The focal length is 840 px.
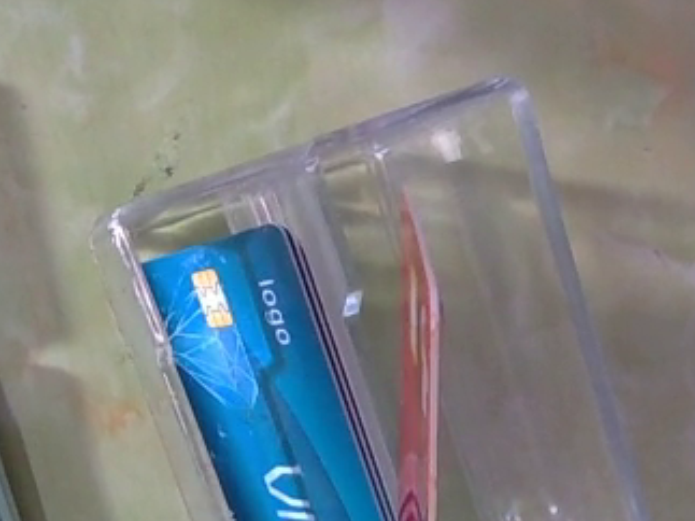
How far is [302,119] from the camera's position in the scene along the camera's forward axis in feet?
0.596

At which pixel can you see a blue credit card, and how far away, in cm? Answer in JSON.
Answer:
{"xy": [259, 431], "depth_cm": 14.6}

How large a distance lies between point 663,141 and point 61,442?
149 mm

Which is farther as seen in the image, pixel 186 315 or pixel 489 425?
pixel 489 425

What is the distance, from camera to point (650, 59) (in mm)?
181

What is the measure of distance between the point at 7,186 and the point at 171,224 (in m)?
0.035

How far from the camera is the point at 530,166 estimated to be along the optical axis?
18.2 cm

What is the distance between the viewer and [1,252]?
0.184 m

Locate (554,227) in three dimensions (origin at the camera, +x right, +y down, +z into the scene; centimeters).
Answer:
(4.6, -0.7, 18.4)

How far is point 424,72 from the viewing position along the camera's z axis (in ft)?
0.593

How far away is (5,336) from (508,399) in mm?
111

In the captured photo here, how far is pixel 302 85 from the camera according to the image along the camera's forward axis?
0.181 meters

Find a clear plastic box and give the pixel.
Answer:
[549,410]

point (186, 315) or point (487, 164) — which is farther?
point (487, 164)

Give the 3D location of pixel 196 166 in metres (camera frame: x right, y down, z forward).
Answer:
(-0.032, -0.020, 0.183)

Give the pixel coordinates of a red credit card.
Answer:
[414, 388]

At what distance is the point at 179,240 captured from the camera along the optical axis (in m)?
0.182

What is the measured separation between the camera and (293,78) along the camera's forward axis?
0.181 meters

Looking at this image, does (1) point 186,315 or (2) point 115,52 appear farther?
(2) point 115,52

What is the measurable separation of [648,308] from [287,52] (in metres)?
0.098
